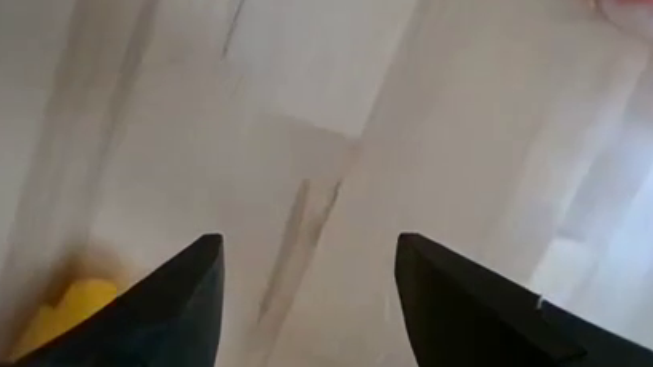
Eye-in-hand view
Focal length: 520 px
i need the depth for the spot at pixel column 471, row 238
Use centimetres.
27.2 centimetres.
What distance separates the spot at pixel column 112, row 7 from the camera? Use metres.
0.160 metres.
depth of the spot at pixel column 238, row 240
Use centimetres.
21.3 centimetres.
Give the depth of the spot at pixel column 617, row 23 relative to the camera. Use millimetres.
259 millimetres.
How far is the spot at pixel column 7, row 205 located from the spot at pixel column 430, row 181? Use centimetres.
17.5 centimetres.
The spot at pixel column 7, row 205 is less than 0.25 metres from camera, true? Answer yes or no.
Yes.
